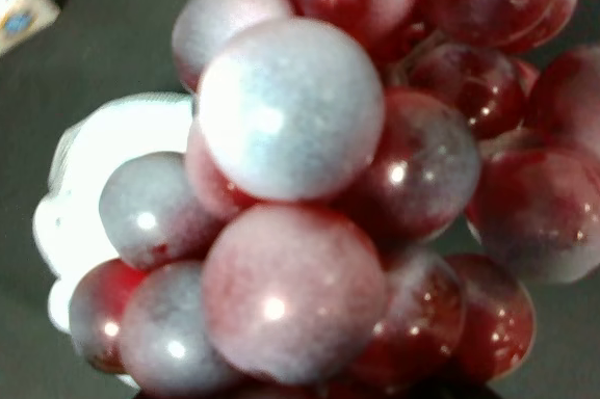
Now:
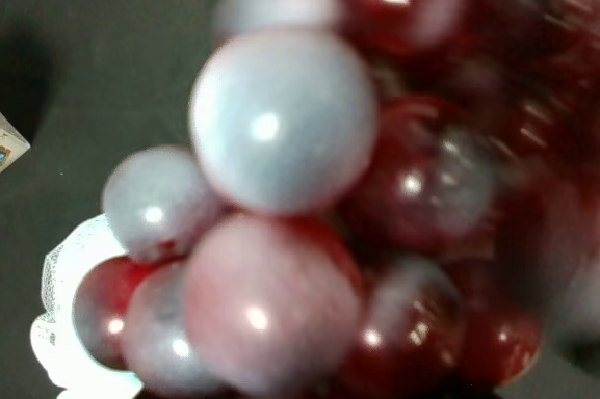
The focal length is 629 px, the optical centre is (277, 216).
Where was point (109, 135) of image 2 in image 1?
[143, 20]
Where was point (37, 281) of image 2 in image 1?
[49, 159]
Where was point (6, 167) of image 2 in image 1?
[28, 36]
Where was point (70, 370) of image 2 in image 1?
[73, 257]
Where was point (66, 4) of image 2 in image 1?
out of view
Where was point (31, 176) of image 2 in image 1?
[53, 50]
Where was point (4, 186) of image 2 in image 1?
[23, 56]
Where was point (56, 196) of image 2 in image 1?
[77, 77]
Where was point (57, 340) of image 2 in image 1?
[62, 224]
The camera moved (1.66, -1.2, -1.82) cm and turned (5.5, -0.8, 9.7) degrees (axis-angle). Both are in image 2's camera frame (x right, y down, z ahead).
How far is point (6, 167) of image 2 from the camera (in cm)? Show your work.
In image 1: (28, 36)
Lens distortion: small
Corrected for the turn = (28, 36) rotated by (-5.5, 0.8, -9.7) degrees = (22, 143)
Disparity in y = 143 - 167 = -24 px
Pixels from centre = 143 - 216 = -73 px
Depth = (focal length * move down - pixels from centre * move ahead) / disparity = (629 * (-1.2) - (-73) * (-1.82)) / (-24) = (-754.8 - 132.86) / (-24) = -887.66 / (-24) = 37.0 cm
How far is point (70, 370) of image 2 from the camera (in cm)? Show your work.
In image 1: (73, 257)
Lens distortion: small
Corrected for the turn = (73, 257) rotated by (-5.5, 0.8, -9.7) degrees = (95, 351)
Disparity in x = 95 - 70 = 25 px
Pixels from centre = 95 - 277 = -182 px
Depth = (focal length * move right - pixels from centre * move ahead) / disparity = (629 * 1.66 - (-182) * (-1.82)) / 25 = (1044.14 - 331.24) / 25 = 712.9 / 25 = 28.5 cm
